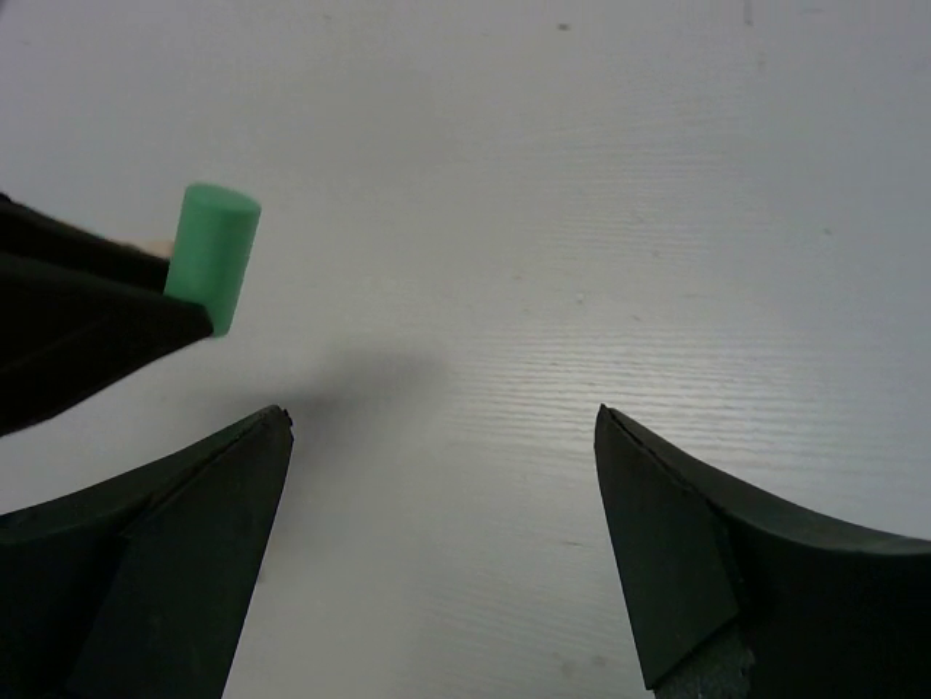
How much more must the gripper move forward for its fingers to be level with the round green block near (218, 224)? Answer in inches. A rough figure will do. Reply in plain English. In the gripper's forward direction, the gap from the tips to the round green block near (218, 224) measures 4 inches.
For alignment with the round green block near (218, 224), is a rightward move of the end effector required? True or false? false
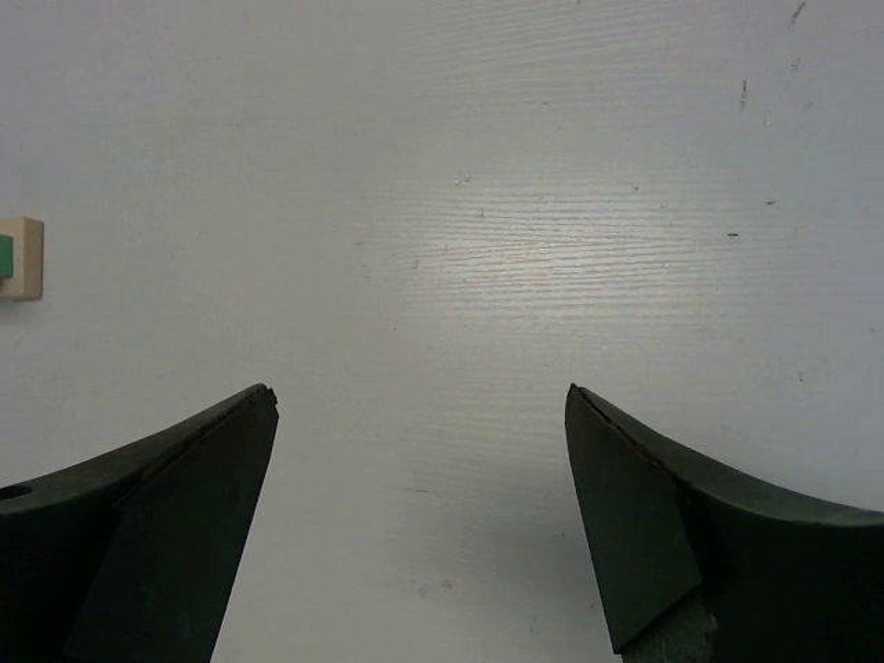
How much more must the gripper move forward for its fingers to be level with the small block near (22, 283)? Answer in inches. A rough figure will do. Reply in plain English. In the gripper's forward direction, the gap from the tips to the small block near (22, 283) measures 8 inches.
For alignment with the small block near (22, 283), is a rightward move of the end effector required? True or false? false
